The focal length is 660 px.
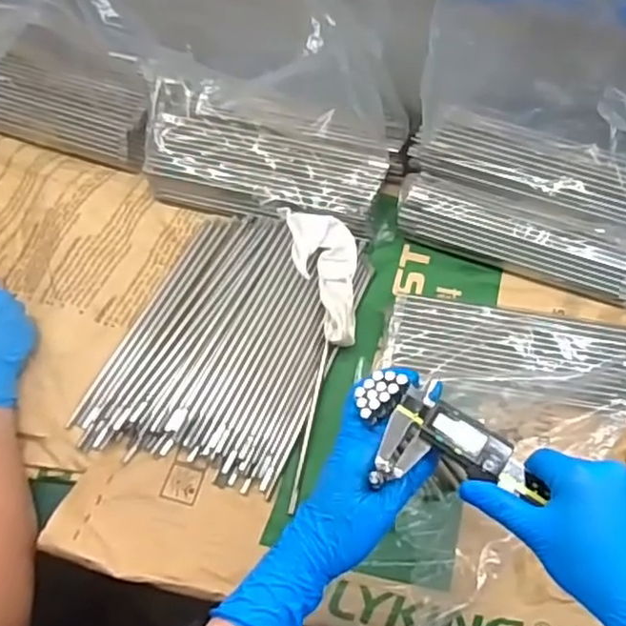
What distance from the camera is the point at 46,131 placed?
92.9 centimetres

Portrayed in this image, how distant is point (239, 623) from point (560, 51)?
1.866 feet

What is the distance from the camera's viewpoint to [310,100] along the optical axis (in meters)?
0.768

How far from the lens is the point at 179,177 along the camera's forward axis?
0.842m

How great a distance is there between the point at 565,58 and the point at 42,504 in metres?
0.688

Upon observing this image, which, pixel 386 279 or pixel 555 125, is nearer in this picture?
pixel 555 125

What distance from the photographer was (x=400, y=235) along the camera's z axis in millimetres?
812

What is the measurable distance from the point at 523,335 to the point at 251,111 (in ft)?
1.364

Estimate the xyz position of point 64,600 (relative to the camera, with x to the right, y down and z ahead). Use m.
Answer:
(-0.272, 0.322, 0.849)

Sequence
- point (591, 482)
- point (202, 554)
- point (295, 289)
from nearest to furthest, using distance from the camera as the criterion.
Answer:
point (591, 482)
point (202, 554)
point (295, 289)

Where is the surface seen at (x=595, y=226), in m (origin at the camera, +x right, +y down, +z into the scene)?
(0.317, -0.098, 0.698)

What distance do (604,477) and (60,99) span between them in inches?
31.47

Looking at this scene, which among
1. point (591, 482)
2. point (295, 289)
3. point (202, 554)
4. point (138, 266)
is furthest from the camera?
point (138, 266)

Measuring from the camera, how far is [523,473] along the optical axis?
0.418 m

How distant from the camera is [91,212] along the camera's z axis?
87.2cm

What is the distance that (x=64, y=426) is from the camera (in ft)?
2.481

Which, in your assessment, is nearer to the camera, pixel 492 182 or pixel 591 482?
pixel 591 482

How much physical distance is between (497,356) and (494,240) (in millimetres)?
154

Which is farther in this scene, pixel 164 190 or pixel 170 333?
pixel 164 190

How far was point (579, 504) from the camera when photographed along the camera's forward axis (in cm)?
37.5

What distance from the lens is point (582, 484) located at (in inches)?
14.77

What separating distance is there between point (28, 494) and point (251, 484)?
0.209 m

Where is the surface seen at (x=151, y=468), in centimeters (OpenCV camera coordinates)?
(-15.4, 15.1, 71.7)
